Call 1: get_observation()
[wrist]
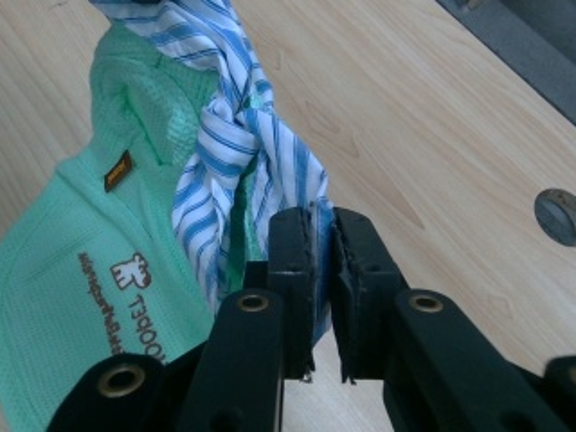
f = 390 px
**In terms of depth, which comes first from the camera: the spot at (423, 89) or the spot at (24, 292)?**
spot at (24, 292)

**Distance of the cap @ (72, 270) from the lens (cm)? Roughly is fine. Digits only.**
23

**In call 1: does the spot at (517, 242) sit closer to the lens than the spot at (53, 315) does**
No.

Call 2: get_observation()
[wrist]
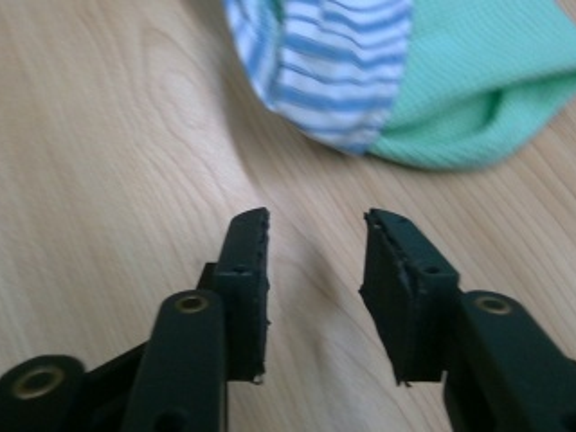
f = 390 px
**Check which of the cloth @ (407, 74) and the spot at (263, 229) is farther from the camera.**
cloth @ (407, 74)

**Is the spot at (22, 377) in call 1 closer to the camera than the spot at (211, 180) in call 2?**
No.

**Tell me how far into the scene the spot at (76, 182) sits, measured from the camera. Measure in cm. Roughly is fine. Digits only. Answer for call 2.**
13

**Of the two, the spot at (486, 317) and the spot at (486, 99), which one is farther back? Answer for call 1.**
spot at (486, 99)

